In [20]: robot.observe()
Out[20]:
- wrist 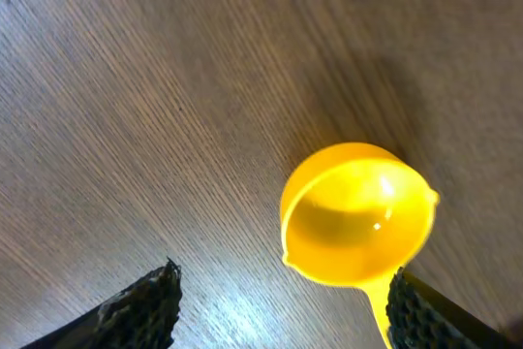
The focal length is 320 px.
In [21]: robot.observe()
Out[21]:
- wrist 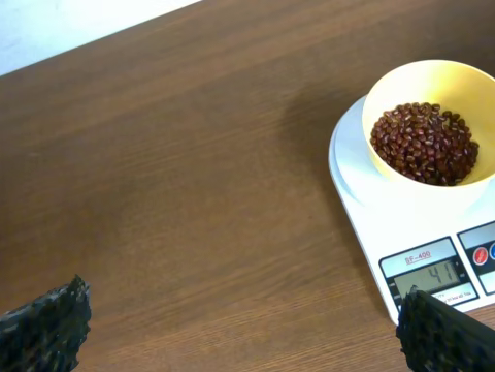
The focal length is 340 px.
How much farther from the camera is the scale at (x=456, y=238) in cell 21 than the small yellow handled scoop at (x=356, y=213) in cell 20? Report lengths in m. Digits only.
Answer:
0.137
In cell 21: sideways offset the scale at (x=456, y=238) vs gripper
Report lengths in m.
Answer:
right: 0.184
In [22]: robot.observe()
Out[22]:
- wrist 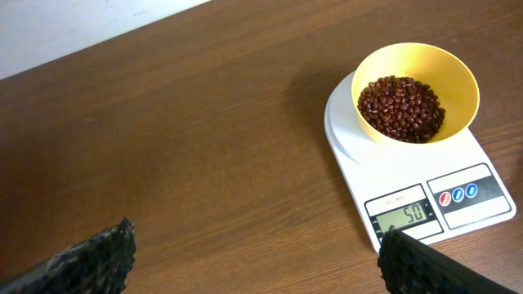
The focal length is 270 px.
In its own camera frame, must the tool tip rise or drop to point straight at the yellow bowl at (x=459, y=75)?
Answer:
up
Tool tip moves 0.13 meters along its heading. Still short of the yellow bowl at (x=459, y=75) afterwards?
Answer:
yes
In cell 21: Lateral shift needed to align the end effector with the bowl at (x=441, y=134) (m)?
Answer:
right: 0.175
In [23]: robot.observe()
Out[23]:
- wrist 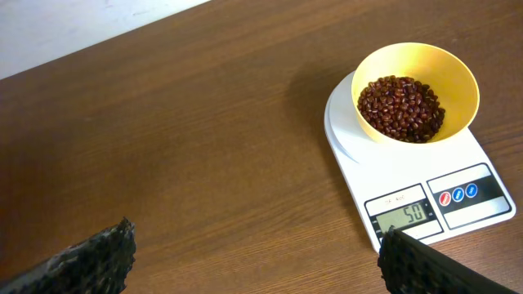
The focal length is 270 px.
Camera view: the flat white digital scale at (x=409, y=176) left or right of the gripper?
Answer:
right
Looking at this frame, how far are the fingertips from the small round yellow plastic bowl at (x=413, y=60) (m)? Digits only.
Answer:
0.297
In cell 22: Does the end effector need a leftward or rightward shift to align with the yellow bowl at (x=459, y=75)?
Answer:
right
